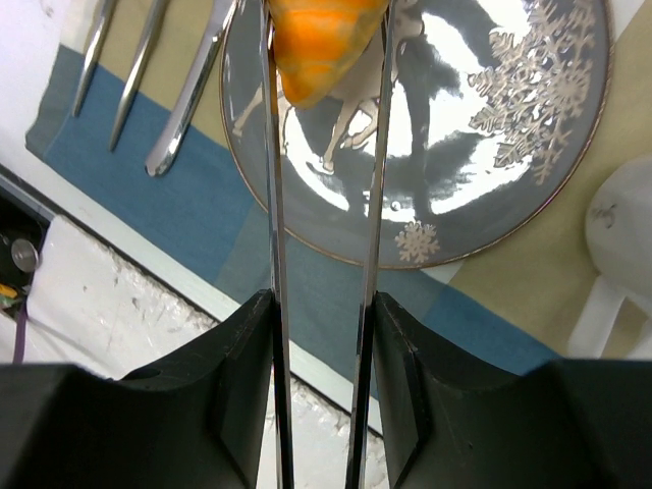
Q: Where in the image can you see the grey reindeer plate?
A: column 489, row 153
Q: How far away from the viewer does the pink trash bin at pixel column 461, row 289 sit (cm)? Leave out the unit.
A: No pink trash bin in view.
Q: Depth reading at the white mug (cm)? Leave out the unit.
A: 15.9
